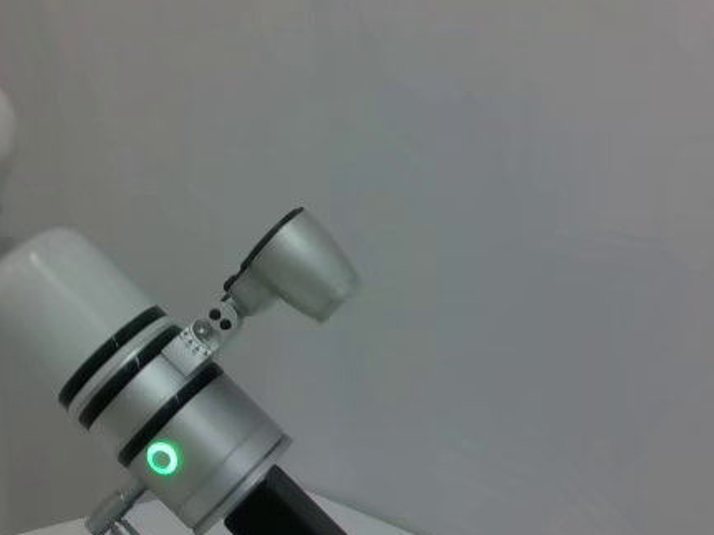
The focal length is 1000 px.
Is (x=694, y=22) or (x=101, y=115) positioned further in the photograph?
(x=101, y=115)

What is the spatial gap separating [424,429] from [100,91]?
55.0 cm

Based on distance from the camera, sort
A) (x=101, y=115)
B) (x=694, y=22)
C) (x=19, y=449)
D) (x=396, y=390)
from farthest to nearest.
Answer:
(x=19, y=449), (x=101, y=115), (x=396, y=390), (x=694, y=22)

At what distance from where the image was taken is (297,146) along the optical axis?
2.615 feet

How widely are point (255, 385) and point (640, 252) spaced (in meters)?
0.436

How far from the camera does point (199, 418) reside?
0.438m

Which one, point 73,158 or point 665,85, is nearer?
point 665,85

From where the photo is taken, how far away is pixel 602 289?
58.5 cm

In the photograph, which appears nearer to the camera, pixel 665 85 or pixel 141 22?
pixel 665 85

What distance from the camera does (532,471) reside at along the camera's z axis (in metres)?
0.645

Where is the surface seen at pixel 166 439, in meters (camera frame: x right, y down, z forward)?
(-0.083, 0.075, 0.435)

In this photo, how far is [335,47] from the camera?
74.7 centimetres

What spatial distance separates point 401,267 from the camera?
722 mm

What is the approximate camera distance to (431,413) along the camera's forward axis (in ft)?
2.351

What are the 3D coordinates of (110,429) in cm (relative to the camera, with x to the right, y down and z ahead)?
(-10.9, 7.2, 44.0)

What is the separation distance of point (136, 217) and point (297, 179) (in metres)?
0.293

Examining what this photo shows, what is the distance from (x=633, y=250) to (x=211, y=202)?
0.449 m

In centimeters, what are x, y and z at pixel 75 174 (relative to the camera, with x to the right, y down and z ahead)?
(-32.0, -10.5, 114.5)

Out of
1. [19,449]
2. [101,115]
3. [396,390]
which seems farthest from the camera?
[19,449]

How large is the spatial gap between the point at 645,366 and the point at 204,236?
0.477 meters

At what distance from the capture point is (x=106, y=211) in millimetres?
1092

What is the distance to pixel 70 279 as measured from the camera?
444 mm

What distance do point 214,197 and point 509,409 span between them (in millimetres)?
372
